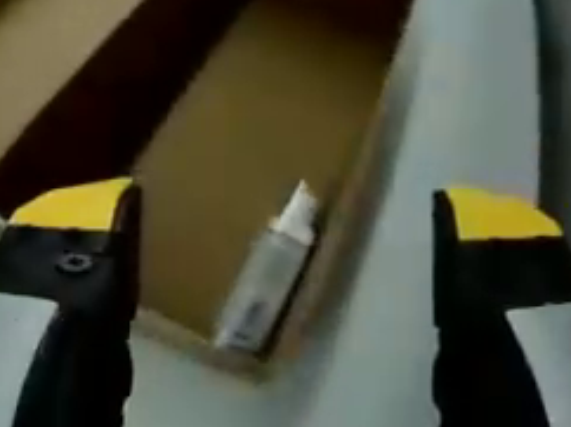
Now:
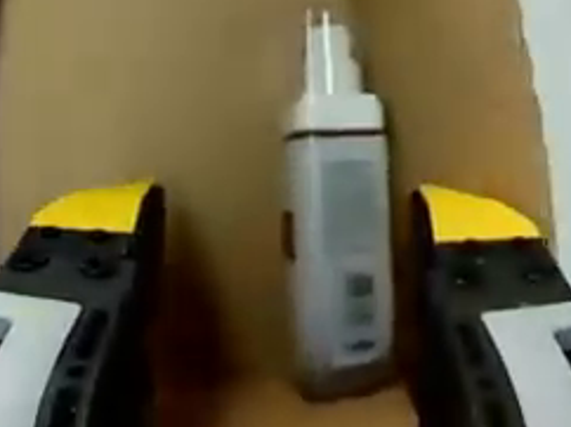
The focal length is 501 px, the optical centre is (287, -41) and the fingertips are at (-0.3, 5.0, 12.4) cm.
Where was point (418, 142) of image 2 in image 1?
[321, 256]
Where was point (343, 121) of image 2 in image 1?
[291, 233]
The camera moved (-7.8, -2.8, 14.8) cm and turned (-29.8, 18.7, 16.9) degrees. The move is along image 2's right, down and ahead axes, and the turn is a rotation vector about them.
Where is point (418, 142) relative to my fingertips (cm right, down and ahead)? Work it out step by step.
Same point in image 1: (321, 256)
Lens distortion: too large to triangulate
Estimated depth ≈ 13.2 cm
Right of the camera ≈ 3.7 cm
Down from the camera ≈ 5.2 cm
Offset = (right, down, depth) − fingertips = (3.7, 5.2, 13.2) − (-0.3, 5.0, 12.4) = (4.0, 0.2, 0.8) cm
Would closing now pinch that exact spot? maybe
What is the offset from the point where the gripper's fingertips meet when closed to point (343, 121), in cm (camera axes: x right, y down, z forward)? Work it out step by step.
Same point in image 1: (291, 233)
Lens distortion: too large to triangulate
Estimated depth ≈ 13.7 cm
Right of the camera ≈ 1.6 cm
Down from the camera ≈ 4.6 cm
Offset = (right, down, depth) − fingertips = (1.6, 4.6, 13.7) − (-0.3, 5.0, 12.4) = (1.9, -0.4, 1.3) cm
Would closing now pinch that exact spot? maybe
